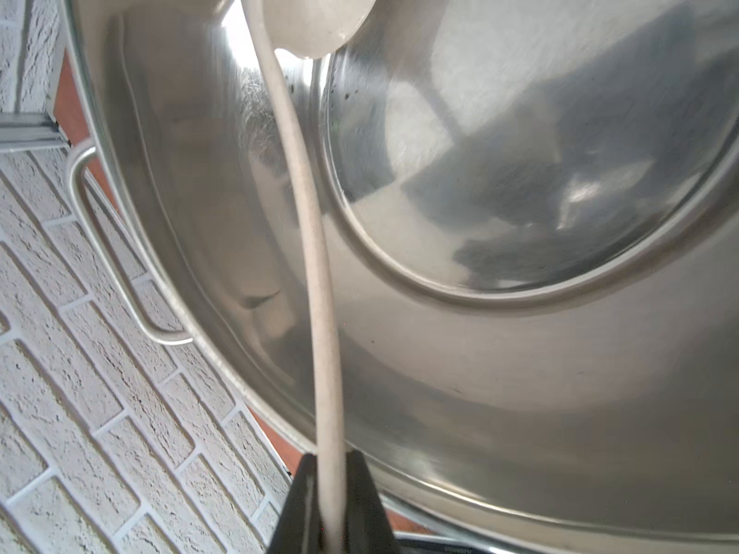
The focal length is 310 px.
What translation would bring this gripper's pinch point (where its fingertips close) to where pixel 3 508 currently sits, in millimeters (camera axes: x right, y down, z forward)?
(-383, 180, 189)

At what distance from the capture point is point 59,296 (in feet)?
1.256

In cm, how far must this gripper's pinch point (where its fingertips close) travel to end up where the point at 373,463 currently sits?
3.7

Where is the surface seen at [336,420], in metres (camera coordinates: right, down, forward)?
(-0.008, 0.032, 0.072)

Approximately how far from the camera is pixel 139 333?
446mm

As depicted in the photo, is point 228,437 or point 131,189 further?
point 228,437

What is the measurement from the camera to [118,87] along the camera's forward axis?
0.117m

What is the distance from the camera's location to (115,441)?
379 mm

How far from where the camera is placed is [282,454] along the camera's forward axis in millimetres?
476

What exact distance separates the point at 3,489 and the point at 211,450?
9.33 inches

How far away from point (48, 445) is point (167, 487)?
15.8 cm

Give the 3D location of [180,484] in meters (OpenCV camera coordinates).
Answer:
(-0.280, 0.287, 0.422)

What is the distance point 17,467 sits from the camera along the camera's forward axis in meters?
0.300

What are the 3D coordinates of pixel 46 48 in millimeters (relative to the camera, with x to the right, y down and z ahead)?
(-405, -269, 348)

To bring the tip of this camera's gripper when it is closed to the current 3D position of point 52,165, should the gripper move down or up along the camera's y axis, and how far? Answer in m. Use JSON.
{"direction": "up", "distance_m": 0.216}

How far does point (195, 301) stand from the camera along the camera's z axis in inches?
5.56

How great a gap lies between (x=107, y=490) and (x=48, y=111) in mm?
513

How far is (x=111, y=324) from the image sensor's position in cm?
42.1

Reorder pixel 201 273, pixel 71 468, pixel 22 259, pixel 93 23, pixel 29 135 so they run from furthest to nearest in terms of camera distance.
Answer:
pixel 29 135 > pixel 22 259 > pixel 71 468 > pixel 201 273 > pixel 93 23

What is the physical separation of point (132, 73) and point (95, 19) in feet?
0.063

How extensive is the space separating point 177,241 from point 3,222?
0.461 m

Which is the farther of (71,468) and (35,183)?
(35,183)

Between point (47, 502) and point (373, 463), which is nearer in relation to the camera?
point (373, 463)

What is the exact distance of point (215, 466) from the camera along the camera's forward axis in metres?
0.469

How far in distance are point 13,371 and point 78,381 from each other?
0.214 feet

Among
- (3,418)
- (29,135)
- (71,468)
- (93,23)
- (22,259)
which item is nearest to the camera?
(93,23)
